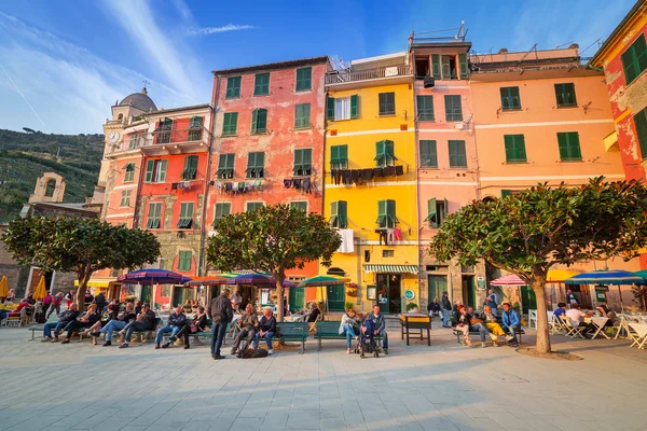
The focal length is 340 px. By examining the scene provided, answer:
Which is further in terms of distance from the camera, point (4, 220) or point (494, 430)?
point (4, 220)

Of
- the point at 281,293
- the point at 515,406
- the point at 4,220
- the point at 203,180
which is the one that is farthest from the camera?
the point at 4,220

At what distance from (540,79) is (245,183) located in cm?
2054

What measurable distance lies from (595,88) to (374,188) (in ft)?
47.6

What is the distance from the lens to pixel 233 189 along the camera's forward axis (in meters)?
23.9

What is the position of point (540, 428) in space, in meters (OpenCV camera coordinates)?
(2.73, 2.68, 4.21)

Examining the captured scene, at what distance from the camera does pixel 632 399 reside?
5.43 metres

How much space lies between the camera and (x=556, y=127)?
20375 mm

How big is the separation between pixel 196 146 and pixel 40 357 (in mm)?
19031

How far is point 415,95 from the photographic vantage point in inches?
890

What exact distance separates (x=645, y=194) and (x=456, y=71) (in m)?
17.1

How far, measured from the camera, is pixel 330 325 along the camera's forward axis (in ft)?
32.3

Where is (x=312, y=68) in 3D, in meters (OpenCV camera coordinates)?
(-0.84, -10.95, 24.94)

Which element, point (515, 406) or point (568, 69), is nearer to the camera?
point (515, 406)

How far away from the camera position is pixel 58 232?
12.0 m

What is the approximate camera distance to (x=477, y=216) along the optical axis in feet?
31.1

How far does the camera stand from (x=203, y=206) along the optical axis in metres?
24.3

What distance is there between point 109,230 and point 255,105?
15684 mm

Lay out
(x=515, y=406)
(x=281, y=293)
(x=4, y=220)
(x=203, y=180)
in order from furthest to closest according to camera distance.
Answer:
(x=4, y=220) → (x=203, y=180) → (x=281, y=293) → (x=515, y=406)

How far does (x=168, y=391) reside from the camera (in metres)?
5.66

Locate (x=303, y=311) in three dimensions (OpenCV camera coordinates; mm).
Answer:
(-1005, 4862, 16891)

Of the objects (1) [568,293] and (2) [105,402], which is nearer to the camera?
(2) [105,402]

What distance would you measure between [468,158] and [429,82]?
5761 millimetres
